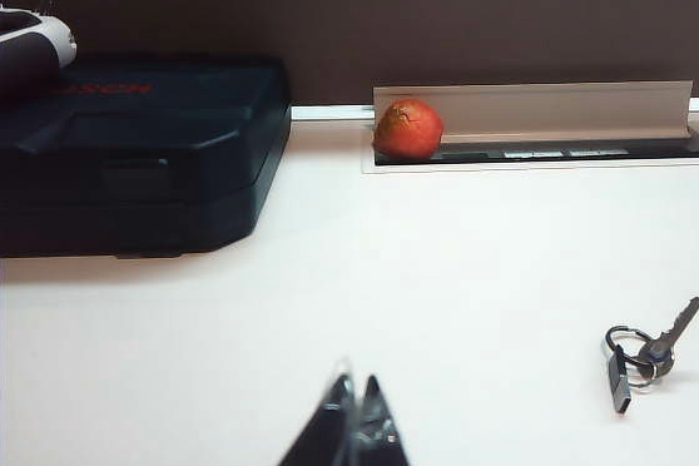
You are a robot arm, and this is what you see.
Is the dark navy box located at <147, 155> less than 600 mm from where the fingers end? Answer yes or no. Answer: yes
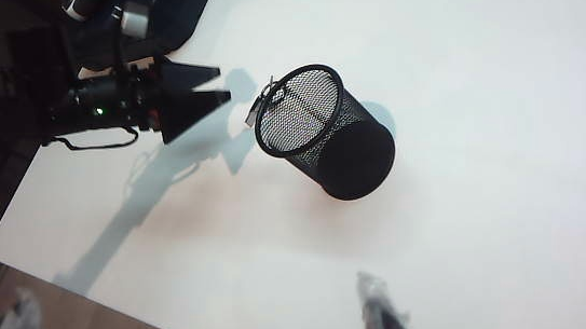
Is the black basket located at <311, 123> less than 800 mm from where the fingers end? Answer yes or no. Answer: yes
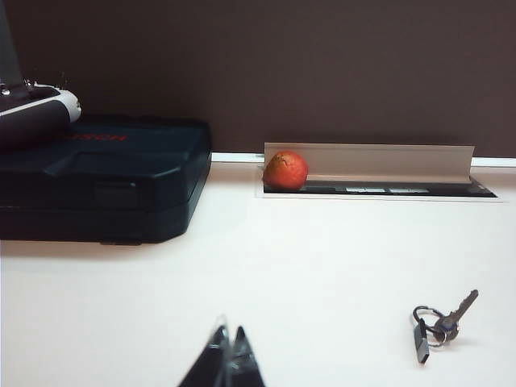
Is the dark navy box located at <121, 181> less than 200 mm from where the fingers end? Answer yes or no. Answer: no
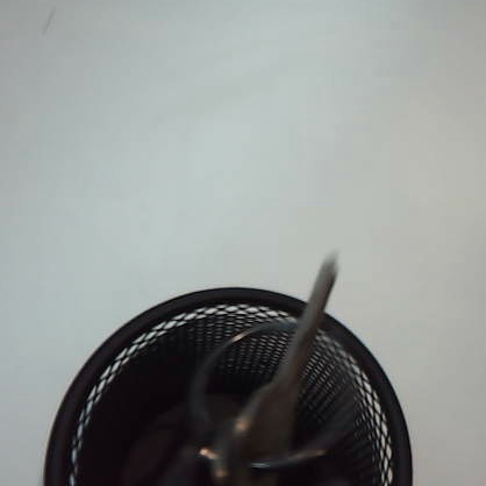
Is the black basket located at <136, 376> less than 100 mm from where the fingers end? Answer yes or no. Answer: yes
